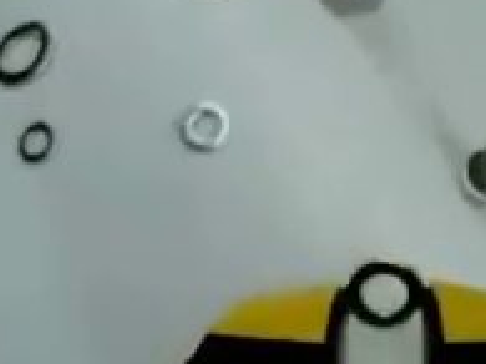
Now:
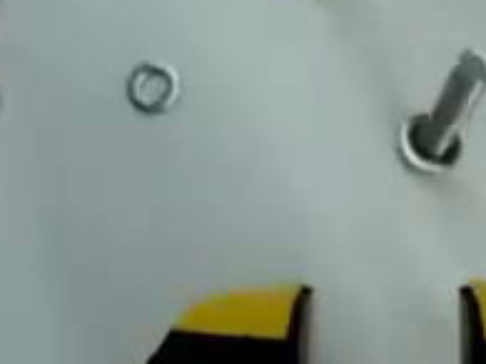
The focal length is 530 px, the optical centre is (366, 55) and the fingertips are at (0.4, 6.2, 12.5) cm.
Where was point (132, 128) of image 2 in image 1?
[185, 165]
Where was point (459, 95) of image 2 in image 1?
out of view
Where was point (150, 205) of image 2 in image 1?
[204, 234]
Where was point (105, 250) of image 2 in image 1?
[159, 276]
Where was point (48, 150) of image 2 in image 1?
[103, 186]
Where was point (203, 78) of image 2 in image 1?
[253, 118]
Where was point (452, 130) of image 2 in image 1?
out of view
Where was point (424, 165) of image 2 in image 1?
[481, 196]
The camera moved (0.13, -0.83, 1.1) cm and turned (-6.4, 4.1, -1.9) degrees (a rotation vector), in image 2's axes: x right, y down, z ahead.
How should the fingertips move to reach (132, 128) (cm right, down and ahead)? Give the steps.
Same point in image 1: (185, 165)
Lens distortion: noticeable, but triangulation still works here
Corrected for the turn = (185, 165) rotated by (6.4, -4.1, 1.9) degrees = (142, 100)
Parallax in y = 100 - 128 = -28 px
Pixels from centre = 100 - 55 = 45 px
Depth = (focal length * move down - pixels from centre * move ahead) / parallax = (530 * (-0.83) - 45 * 1.1) / (-28) = (-439.9 - 49.5) / (-28) = -489.4 / (-28) = 17.5 cm
Right of the camera ~ -8.4 cm
Down from the camera ~ 2.6 cm
From the fingertips = (right, down, depth) - fingertips = (-8.4, 2.6, 17.5) - (0.4, 6.2, 12.5) = (-8.8, -3.6, 5.0) cm
Between the fingers? no
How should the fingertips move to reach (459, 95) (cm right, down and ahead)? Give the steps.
Same point in image 1: out of view, so can't triangulate
Depth by eye ~ 13.5 cm
Right of the camera = (x - centre x) * depth / focal length = (459 - 366) * 13.5 / 530 = 2.4 cm
Down from the camera = (y - centre y) * depth / focal length = (95 - 55) * 13.5 / 530 = 1.0 cm
From the fingertips = (right, down, depth) - fingertips = (2.4, 1.0, 13.5) - (0.4, 6.2, 12.5) = (2.0, -5.2, 1.0) cm
Between the fingers? no
